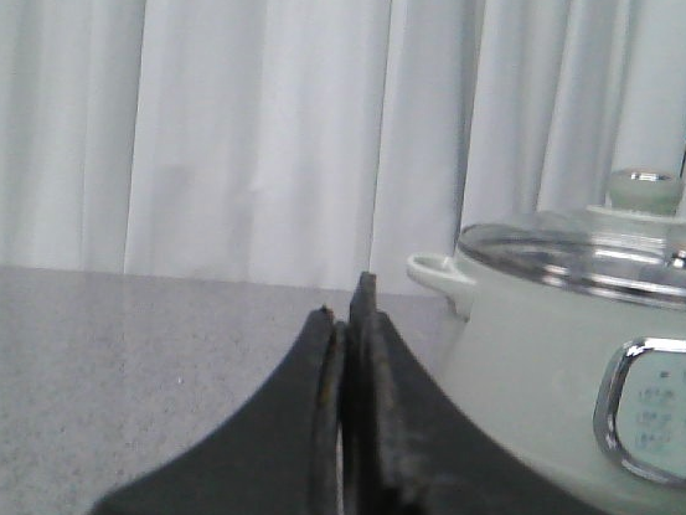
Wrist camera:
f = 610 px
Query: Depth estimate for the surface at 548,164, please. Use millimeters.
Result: around 781 mm
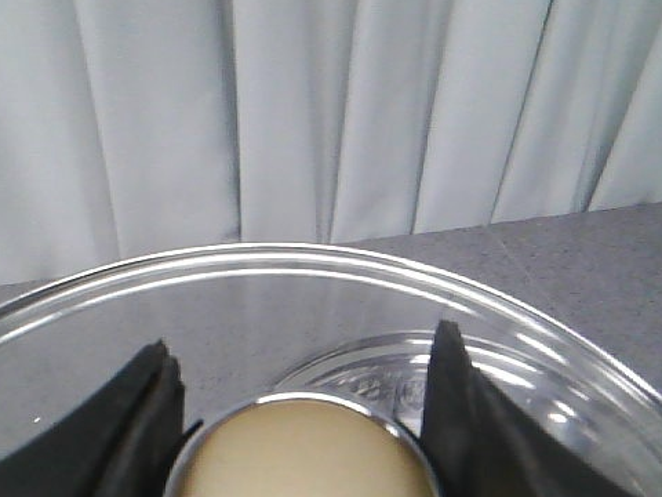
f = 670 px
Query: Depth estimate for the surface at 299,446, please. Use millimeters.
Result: around 101 mm
